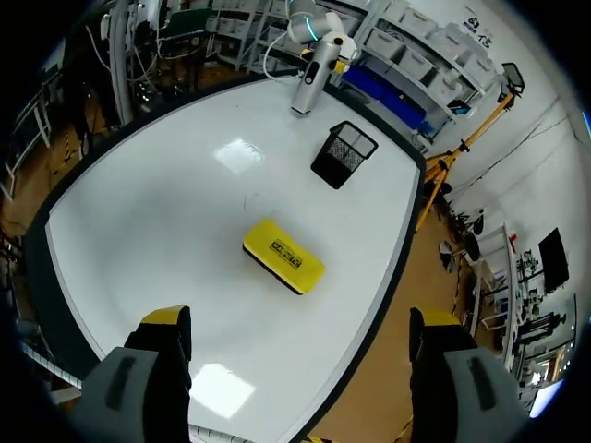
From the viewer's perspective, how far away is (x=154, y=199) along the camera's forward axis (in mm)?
239

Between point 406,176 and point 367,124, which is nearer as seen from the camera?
point 406,176

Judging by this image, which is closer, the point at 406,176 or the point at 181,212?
the point at 181,212

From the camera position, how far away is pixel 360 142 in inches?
13.25

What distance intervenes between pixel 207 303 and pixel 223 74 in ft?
8.860

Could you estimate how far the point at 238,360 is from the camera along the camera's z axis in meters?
0.191

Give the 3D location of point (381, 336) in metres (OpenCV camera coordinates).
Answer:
(0.540, 0.733, 1.063)

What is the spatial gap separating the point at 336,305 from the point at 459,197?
2601 millimetres

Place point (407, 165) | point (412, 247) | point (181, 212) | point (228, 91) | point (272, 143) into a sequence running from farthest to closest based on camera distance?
1. point (412, 247)
2. point (407, 165)
3. point (228, 91)
4. point (272, 143)
5. point (181, 212)

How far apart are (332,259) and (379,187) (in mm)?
226

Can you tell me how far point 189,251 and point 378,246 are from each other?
0.313 meters

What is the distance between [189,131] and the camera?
31.4 cm

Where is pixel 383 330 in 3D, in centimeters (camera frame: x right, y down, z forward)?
(55.8, 70.3, 108.4)

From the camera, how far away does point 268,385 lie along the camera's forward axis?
0.185 m

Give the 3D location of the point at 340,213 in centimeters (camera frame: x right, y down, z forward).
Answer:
(7.1, -2.2, 34.3)

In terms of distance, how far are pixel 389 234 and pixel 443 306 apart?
5.618 ft

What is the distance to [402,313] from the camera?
3.895 ft

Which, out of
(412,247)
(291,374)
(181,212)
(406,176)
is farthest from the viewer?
(412,247)

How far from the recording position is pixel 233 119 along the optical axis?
1.196 ft

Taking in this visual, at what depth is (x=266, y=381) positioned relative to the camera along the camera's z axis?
187mm

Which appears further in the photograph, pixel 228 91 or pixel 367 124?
pixel 367 124

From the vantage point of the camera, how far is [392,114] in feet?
4.683

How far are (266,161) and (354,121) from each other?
36.7cm
